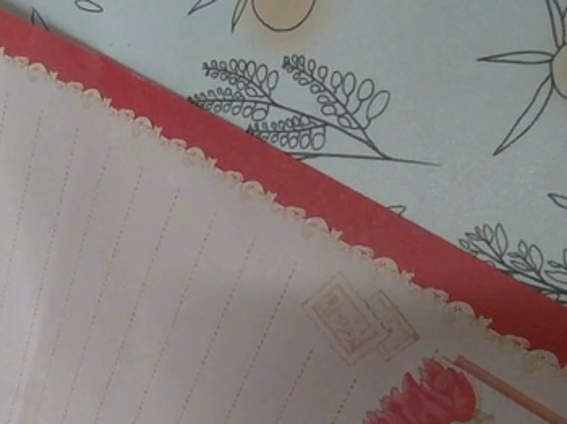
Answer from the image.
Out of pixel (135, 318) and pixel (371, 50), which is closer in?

Should be pixel (371, 50).

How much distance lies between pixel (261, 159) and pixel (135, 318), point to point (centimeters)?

It comes to 4.5 cm.

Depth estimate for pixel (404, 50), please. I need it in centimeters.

I'd estimate 9.5 cm.

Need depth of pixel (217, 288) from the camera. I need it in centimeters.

Around 11.7 cm.

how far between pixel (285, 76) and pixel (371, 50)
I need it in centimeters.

Straight line: 1.5 cm.

